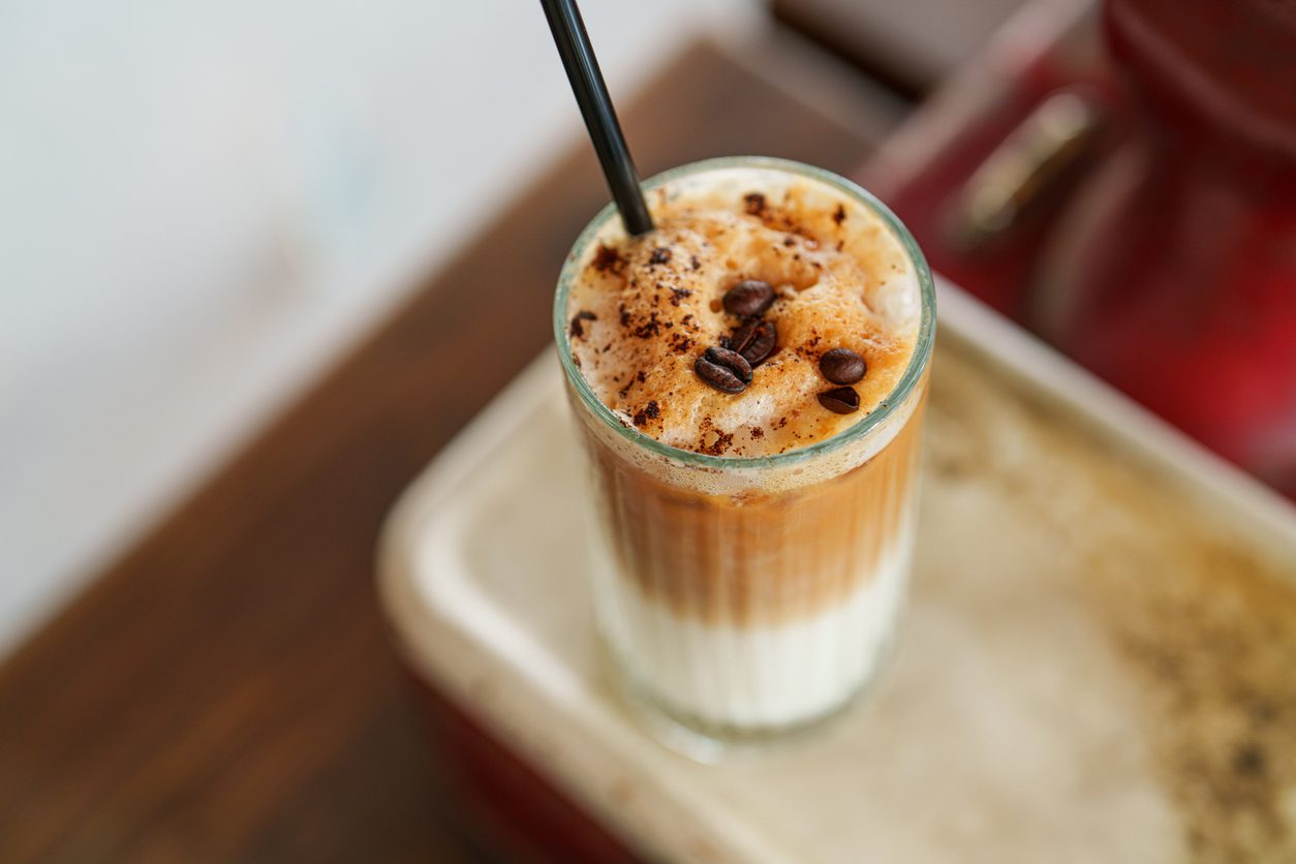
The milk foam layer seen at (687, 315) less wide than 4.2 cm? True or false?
false
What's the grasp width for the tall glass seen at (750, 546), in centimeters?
6.8 cm
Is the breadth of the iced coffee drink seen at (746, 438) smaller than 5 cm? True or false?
false
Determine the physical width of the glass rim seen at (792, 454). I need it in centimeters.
7.5 cm
